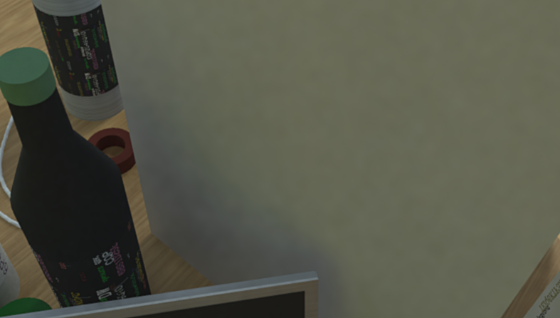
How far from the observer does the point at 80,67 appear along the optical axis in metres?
0.664

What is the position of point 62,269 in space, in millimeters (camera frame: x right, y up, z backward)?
(-155, -78, -451)

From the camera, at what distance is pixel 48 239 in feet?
1.383

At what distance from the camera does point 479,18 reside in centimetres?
23.4

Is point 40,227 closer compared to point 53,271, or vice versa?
point 40,227

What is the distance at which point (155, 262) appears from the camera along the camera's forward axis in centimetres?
61.6

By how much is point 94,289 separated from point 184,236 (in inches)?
4.63

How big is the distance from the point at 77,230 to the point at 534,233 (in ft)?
0.922

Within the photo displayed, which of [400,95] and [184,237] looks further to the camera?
[184,237]

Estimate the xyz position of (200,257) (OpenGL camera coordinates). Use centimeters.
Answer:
(-7.4, -9.1, -58.5)

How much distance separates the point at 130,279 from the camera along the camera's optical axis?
1.650 feet

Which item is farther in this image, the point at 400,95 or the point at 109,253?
the point at 109,253

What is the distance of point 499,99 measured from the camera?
0.821ft

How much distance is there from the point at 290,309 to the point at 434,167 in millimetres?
157

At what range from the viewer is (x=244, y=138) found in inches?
15.78

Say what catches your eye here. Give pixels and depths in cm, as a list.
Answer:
- bottle (67,192): 40.4 cm

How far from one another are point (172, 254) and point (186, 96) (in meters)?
0.249

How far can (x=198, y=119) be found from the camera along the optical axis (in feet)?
1.397
